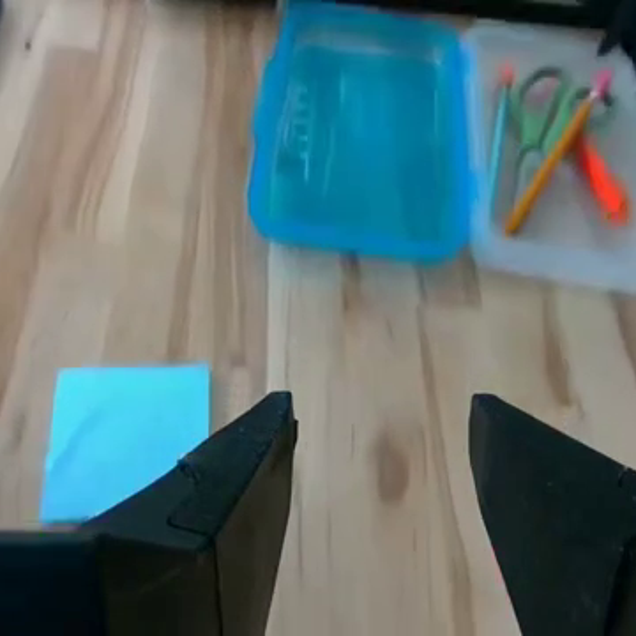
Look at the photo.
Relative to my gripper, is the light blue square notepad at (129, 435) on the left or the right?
left

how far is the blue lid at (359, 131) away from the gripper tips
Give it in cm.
35.0

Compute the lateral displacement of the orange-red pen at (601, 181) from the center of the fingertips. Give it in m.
0.179 to the right

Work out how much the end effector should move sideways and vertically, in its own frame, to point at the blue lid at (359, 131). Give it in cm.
0.3 to the right, 4.5 up

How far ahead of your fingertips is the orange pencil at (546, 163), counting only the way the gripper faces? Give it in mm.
331

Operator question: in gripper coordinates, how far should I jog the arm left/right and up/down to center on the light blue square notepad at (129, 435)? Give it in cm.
11.5 to the left, 9.4 down

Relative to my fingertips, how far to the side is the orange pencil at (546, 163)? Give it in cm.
13.8 to the right

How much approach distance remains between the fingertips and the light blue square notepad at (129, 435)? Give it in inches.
5.9

